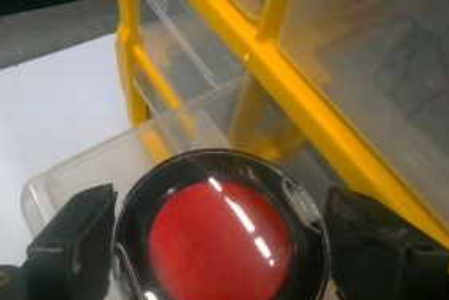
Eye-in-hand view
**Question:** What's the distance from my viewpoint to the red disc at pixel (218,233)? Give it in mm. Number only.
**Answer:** 84

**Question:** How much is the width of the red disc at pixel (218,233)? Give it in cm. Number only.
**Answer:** 3.3

